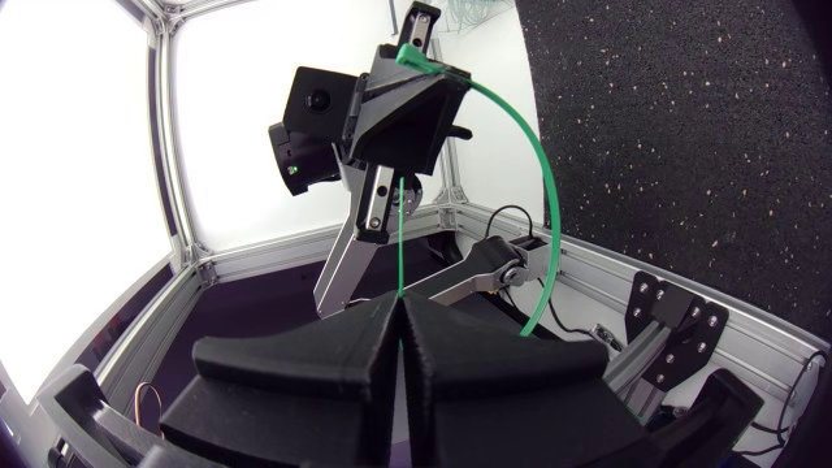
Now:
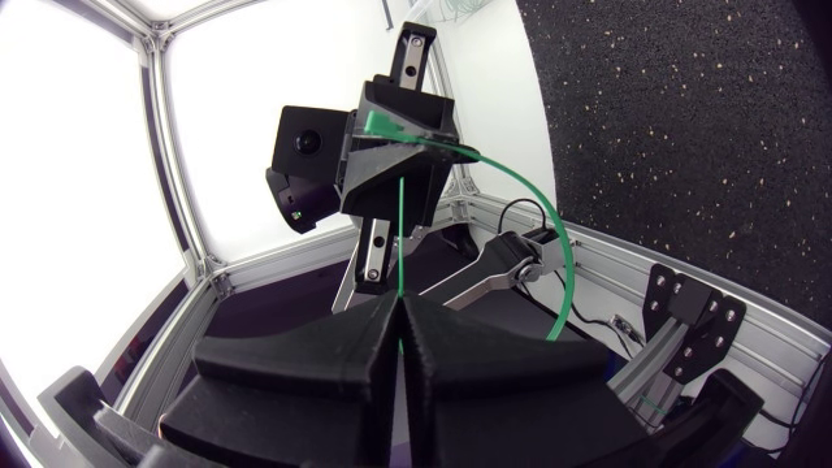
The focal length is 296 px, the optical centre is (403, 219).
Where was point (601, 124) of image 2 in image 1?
[591, 136]
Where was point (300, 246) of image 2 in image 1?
[285, 241]
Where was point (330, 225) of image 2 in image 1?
[314, 224]
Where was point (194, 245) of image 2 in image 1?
[182, 230]
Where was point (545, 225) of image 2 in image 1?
[531, 233]
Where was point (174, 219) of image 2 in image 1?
[166, 204]
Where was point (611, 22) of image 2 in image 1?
[608, 41]
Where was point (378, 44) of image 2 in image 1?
hidden
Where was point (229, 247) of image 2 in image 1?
[216, 236]
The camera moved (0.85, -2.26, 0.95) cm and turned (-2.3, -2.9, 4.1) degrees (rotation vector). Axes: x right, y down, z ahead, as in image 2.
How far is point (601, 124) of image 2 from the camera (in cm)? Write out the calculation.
Match in image 1: (591, 136)
Lens distortion: too large to triangulate
Depth by eye: about 33.1 cm
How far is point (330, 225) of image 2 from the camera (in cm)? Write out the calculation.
Match in image 1: (314, 224)
Lens distortion: small
With the camera's turn undone = (314, 224) rotated by (2.3, 2.9, -4.1) degrees = (330, 218)
Disparity in y = 218 - 225 = -7 px, too small to triangulate
Depth by eye: about 76.8 cm
